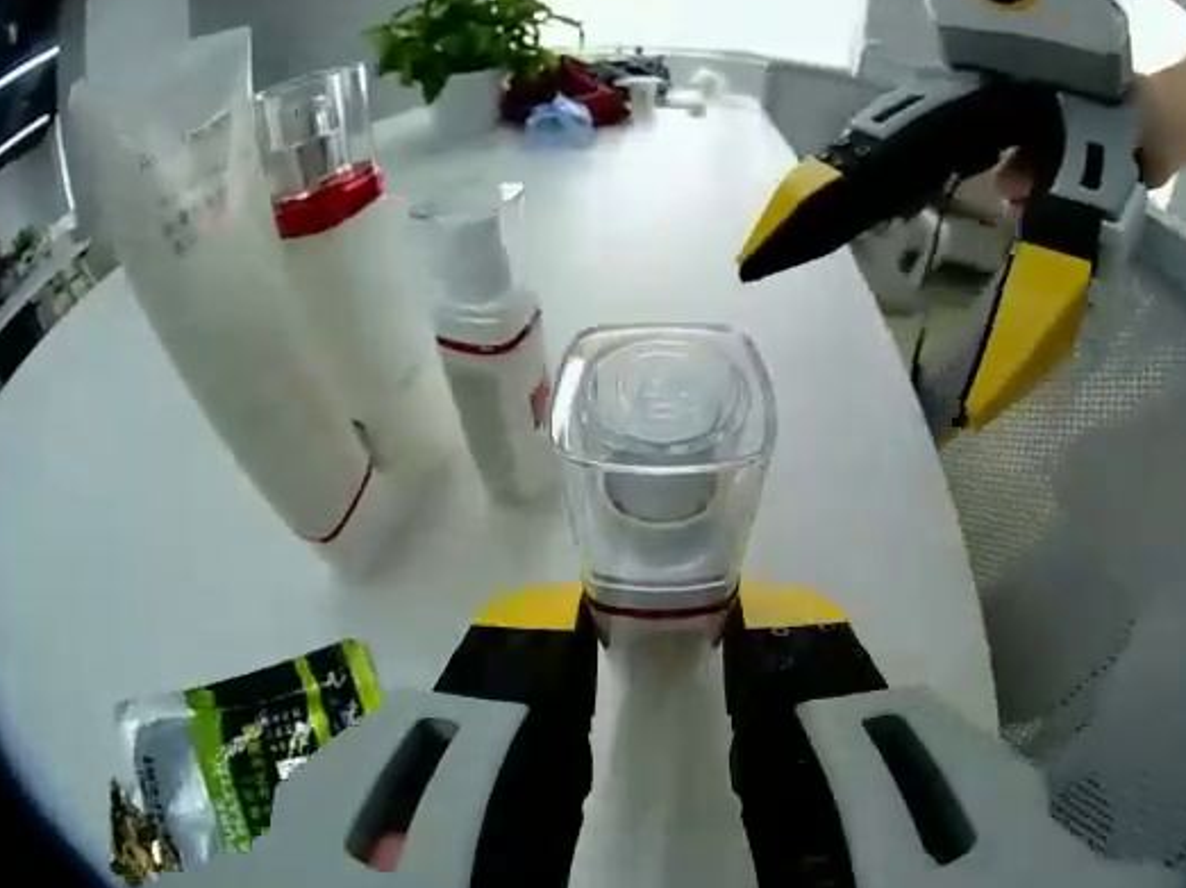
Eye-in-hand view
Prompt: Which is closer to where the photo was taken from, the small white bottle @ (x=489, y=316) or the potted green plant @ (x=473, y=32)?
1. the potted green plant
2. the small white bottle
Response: 2. the small white bottle

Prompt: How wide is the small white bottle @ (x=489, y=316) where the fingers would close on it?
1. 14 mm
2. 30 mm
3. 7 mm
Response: 2. 30 mm

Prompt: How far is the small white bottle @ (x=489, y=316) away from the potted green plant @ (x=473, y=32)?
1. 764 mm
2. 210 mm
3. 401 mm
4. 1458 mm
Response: 1. 764 mm

